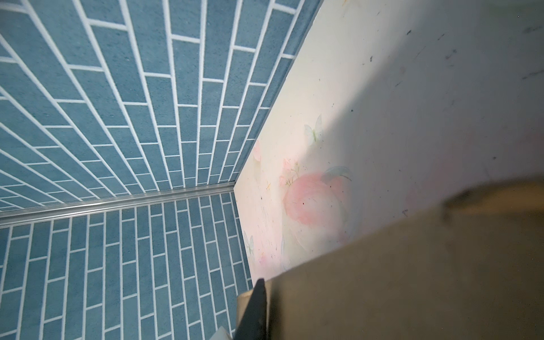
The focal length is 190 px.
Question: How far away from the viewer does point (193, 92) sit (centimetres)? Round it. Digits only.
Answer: 34

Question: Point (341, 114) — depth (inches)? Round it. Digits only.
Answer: 9

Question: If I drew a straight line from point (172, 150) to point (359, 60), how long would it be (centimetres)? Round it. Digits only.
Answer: 46

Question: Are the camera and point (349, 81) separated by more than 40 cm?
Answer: no

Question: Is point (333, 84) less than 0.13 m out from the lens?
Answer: no

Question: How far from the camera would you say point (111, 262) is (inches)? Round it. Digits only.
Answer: 23

